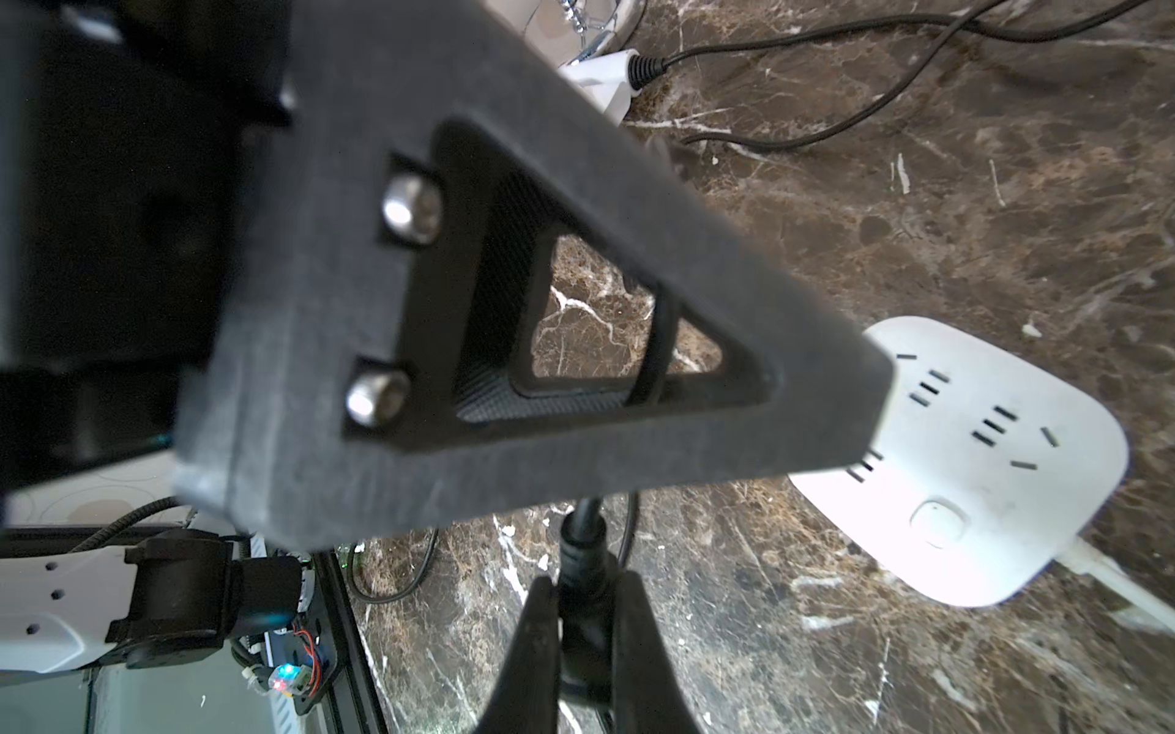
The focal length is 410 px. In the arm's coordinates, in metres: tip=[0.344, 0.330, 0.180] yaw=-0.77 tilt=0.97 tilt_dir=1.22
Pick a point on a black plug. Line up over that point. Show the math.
Black plug: at (582, 549)
Spot straight below the gripper: (740, 569)
Error right in the picture ≈ 0.007 m, ignoring height (the point only appears left of the landing spot because of the viewpoint)
Error up in the picture ≈ 0.010 m
Picture right, in the arm's axes = (cos(yaw), sin(yaw)) = (cos(-0.77), sin(-0.77)) = (0.718, -0.696)
Picture up, in the arm's axes = (-sin(yaw), cos(yaw)) = (0.696, 0.718)
Move = error right * picture right + error up * picture up = 0.007 * (0.718, -0.696) + 0.010 * (0.696, 0.718) = (0.012, 0.002) m
Target = tip + move = (0.344, 0.330) + (0.012, 0.002) = (0.356, 0.332) m
Distance to move = sqrt(0.012^2 + 0.002^2) = 0.012 m
Lined up before moving (within 0.02 m)? 0.012 < 0.02, so yes
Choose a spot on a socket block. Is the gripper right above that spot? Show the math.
Socket block: at (992, 445)
Spot straight below the gripper: (740, 569)
Error right in the picture ≈ 0.112 m
Error up in the picture ≈ 0.047 m
Picture right, in the arm's axes = (cos(yaw), sin(yaw)) = (cos(-0.77), sin(-0.77)) = (0.718, -0.696)
Picture up, in the arm's axes = (-sin(yaw), cos(yaw)) = (0.696, 0.718)
Move = error right * picture right + error up * picture up = 0.112 * (0.718, -0.696) + 0.047 * (0.696, 0.718) = (0.113, -0.044) m
Target = tip + move = (0.344, 0.330) + (0.113, -0.044) = (0.457, 0.286) m
Distance to move = sqrt(0.113^2 + (-0.044)^2) = 0.121 m
Lined up (within 0.02 m)? 0.121 >= 0.02, so no
